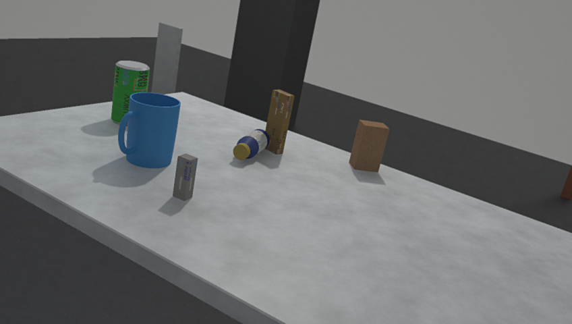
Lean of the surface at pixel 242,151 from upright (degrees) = 1 deg
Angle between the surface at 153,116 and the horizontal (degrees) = 90 deg
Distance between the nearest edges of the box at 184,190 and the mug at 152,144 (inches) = 3.8 inches
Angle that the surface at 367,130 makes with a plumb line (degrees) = 1 deg
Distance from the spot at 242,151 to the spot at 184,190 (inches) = 8.6 inches
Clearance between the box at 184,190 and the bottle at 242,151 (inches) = 7.7 inches
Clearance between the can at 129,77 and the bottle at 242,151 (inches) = 8.5 inches
